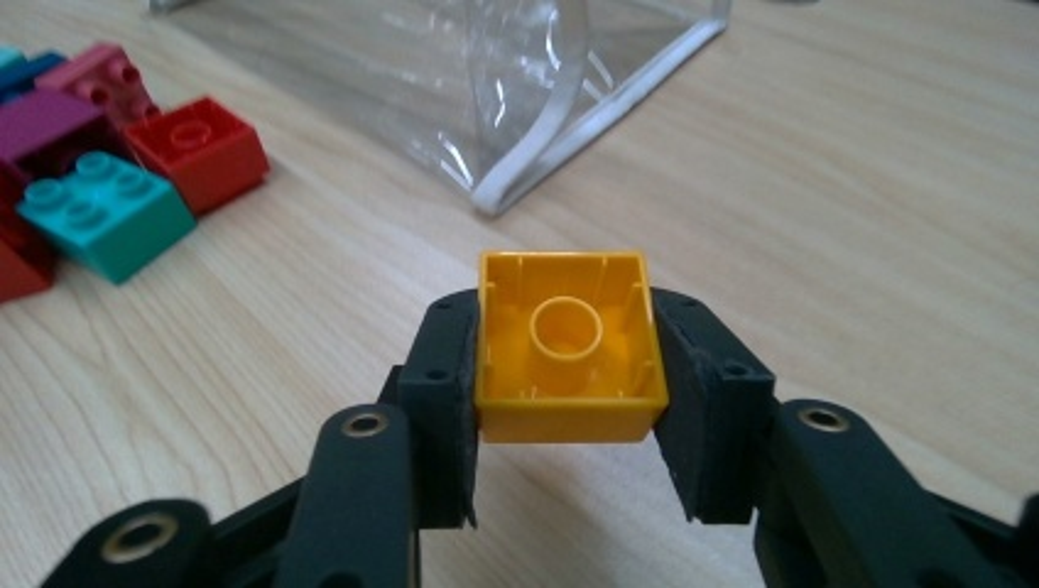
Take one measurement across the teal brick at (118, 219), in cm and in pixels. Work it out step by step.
Physical size ≈ 3.7 cm
Endpoints: (66, 174), (158, 254)
Size in the image = sqrt((158 - 66)^2 + (254 - 174)^2) = 122 px
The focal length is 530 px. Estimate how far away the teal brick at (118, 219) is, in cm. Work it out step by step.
Distance = focal length * physical size / size in the image = 530 * 3.7 / 122 = 16.1 cm
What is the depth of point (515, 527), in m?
0.124
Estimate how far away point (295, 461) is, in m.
0.133
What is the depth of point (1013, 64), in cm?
27.2
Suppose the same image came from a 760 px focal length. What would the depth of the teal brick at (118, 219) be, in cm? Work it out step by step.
Distance = focal length * physical size / size in the image = 760 * 3.7 / 122 = 23.0 cm
